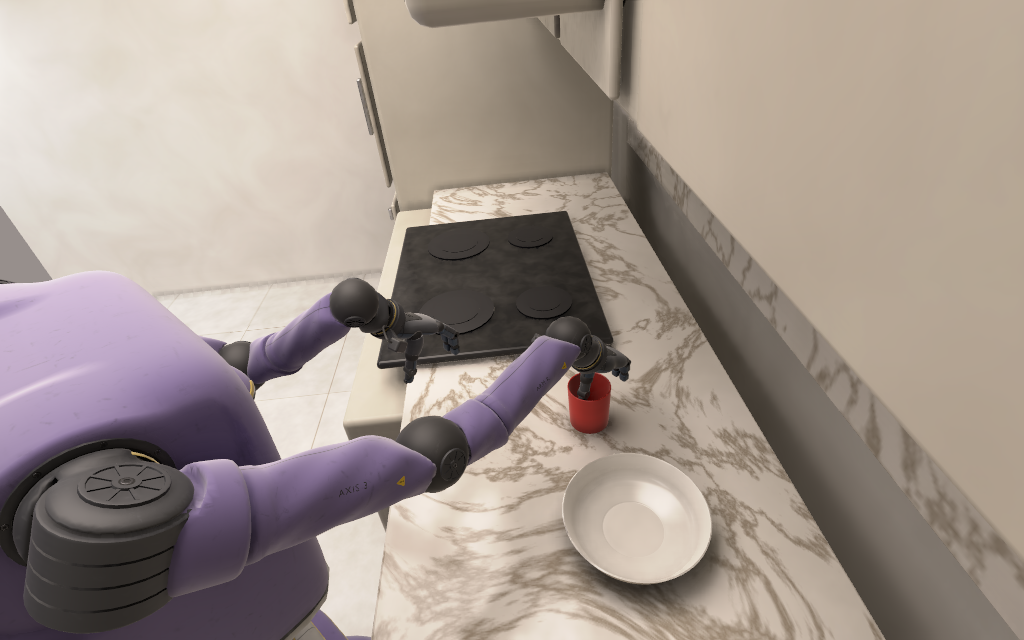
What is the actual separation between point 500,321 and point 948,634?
3.244ft

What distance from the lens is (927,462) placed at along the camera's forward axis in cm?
77.9

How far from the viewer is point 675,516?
0.823 meters

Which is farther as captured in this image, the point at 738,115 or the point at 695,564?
the point at 695,564

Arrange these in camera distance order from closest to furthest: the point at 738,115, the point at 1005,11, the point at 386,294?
the point at 1005,11, the point at 738,115, the point at 386,294

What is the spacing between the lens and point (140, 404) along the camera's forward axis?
1.530 ft

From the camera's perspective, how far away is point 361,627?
1609 millimetres

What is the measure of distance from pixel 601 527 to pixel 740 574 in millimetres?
205

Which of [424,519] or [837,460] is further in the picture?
[837,460]

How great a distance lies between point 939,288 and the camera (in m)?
0.198

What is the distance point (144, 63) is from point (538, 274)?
2502 mm

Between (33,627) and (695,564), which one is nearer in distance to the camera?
(33,627)

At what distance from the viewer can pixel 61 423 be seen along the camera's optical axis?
1.406 feet

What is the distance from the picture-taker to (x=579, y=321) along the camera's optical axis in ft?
2.632

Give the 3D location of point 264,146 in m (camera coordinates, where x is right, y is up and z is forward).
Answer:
(-1.353, 0.949, 2.864)

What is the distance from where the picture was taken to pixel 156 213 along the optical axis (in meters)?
3.044

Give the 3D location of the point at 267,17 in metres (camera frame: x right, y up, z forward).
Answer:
(-1.174, 1.452, 2.514)

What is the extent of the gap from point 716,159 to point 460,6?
0.439 metres

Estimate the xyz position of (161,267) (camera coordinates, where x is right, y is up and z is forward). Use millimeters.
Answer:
(-2173, 326, 3248)

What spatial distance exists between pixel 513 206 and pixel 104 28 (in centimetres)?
227.7

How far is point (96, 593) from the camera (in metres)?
0.374

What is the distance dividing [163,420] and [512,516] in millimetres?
554

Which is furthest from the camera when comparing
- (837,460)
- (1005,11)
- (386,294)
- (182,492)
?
(386,294)
